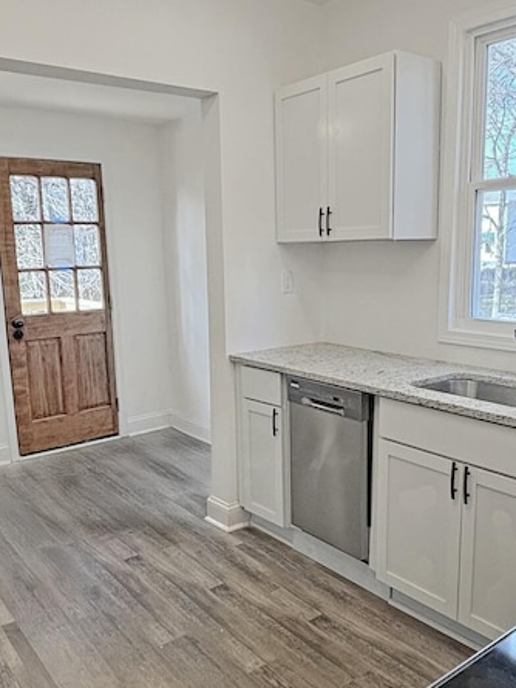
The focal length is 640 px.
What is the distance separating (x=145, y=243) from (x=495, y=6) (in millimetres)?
3175

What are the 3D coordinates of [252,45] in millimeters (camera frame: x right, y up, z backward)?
(-25, 1473, -3178)

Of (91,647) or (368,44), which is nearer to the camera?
(91,647)

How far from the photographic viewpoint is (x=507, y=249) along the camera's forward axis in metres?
2.79

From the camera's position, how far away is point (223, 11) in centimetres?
304

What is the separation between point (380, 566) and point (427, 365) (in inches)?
36.9

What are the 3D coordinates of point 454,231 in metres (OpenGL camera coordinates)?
(0.90, 0.51, -2.92)

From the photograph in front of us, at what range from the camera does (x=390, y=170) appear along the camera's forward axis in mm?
2783

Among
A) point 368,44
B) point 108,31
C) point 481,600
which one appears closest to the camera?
point 481,600

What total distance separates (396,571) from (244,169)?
2.01 metres

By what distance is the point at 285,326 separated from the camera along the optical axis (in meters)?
3.49

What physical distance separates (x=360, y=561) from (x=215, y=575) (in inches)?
26.5

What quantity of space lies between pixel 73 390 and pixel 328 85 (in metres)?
3.03

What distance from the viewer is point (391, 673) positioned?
2232 mm

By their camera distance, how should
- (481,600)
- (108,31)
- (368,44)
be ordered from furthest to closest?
(368,44) → (108,31) → (481,600)

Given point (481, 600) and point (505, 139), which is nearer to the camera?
point (481, 600)

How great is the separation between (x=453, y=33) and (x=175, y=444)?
3386mm

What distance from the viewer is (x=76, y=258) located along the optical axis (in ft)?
15.9

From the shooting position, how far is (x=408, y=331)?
317cm

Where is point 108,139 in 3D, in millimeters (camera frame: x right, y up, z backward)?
(-1125, 1540, -4869)

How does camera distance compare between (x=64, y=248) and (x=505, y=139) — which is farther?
(x=64, y=248)

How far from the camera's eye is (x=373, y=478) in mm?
2628

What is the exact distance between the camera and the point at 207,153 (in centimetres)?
324
